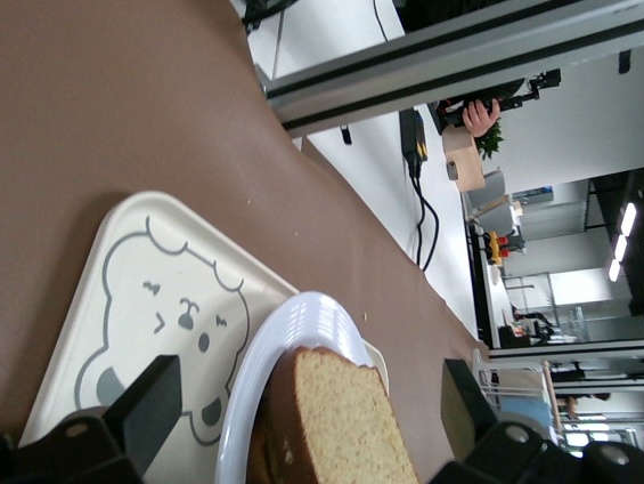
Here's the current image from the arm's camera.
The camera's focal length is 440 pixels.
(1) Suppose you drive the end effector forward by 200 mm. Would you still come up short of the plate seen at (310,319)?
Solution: no
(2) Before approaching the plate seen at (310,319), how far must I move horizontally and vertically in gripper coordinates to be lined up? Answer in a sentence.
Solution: The alignment correction needed for the plate seen at (310,319) in the end effector's frame is 11 mm left and 21 mm down.
